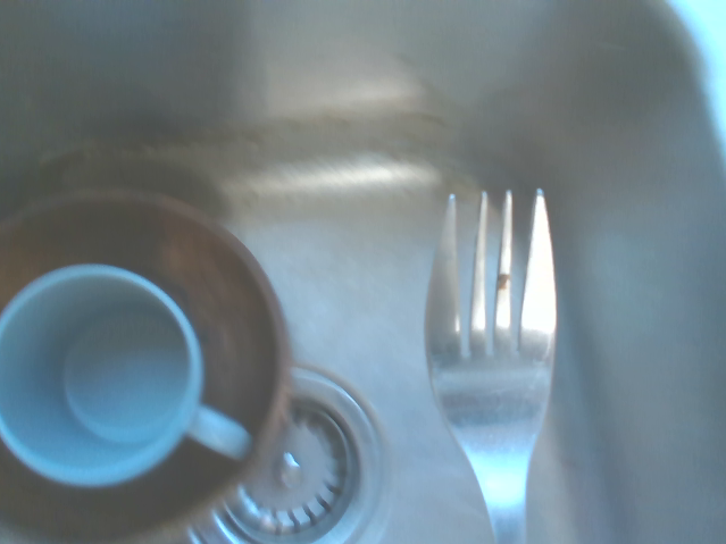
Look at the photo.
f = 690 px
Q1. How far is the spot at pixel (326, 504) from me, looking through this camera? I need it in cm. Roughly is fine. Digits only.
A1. 37

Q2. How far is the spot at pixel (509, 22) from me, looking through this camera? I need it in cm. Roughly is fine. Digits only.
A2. 29

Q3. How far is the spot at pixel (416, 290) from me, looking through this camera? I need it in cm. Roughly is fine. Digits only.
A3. 40

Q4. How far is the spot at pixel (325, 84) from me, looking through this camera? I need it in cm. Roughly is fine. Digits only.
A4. 35

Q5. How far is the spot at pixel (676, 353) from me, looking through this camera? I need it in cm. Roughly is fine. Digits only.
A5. 29

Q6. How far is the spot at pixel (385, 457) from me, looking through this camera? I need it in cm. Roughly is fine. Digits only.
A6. 38

